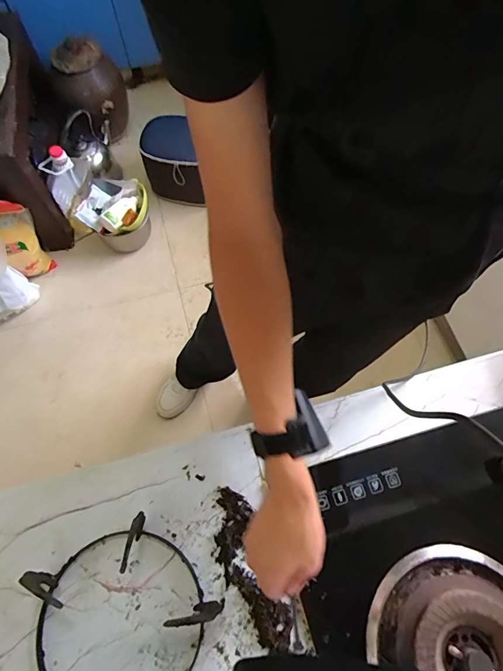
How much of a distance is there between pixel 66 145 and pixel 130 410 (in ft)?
3.147

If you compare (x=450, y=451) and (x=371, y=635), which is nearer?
(x=371, y=635)

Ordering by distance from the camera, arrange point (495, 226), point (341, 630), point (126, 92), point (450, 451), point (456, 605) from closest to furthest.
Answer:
point (495, 226)
point (456, 605)
point (341, 630)
point (450, 451)
point (126, 92)

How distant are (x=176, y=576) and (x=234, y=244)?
392mm

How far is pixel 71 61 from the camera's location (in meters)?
1.313

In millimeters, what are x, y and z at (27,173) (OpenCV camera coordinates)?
(-689, -498, 1182)

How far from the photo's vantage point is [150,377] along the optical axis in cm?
132.9

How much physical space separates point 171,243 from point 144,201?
0.178m

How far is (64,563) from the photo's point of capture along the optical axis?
1.496 ft

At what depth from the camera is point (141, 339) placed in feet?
4.474

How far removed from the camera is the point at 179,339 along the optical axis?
4.610ft

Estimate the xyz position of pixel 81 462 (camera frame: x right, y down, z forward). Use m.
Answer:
(-0.516, 0.386, 1.165)

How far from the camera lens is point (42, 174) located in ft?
4.119

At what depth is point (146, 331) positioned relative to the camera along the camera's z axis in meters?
1.376

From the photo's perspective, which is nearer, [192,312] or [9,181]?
[9,181]

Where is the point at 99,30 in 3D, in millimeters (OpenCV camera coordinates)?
(-565, -1130, 1422)

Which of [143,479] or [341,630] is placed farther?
[341,630]

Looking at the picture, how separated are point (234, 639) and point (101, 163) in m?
1.542

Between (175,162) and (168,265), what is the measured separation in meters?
0.361

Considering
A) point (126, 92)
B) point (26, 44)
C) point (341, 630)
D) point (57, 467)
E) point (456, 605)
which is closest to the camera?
point (456, 605)

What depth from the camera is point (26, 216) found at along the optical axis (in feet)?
4.084

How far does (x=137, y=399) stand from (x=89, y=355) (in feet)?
0.754

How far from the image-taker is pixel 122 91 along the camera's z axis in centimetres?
152.8
